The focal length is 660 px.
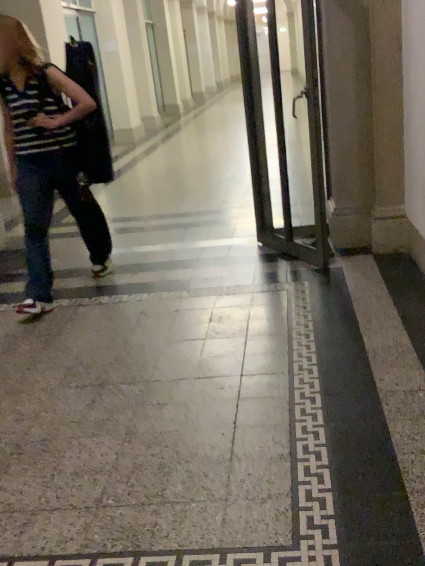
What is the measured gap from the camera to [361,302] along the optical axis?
3.34 metres

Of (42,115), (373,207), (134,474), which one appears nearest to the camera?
(134,474)

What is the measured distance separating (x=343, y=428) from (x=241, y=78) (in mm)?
2837

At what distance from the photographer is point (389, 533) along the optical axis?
1785mm

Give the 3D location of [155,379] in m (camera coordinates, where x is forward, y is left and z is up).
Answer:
(2.83, 0.24, -0.41)

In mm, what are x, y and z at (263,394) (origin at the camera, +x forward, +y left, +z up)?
(2592, -200, -438)

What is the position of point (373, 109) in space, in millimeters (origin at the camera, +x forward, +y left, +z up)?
(3967, -989, 1066)

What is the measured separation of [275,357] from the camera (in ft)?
9.44

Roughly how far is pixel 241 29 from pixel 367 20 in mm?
901

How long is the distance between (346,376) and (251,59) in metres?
2.54

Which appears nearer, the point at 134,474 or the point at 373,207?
the point at 134,474

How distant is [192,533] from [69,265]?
9.48 feet

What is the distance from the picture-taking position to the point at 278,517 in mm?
1911

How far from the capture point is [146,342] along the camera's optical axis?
320 cm

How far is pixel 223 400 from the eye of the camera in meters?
2.58

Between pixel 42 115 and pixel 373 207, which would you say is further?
pixel 373 207

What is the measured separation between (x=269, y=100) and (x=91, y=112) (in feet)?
4.19

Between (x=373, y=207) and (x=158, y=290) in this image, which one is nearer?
(x=158, y=290)

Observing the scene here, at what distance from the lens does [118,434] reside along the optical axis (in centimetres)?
245

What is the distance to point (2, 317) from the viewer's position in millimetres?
3795

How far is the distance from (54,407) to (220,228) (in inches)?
98.0

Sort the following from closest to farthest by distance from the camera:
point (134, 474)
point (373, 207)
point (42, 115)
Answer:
point (134, 474)
point (42, 115)
point (373, 207)

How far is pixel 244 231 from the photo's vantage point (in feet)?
15.7
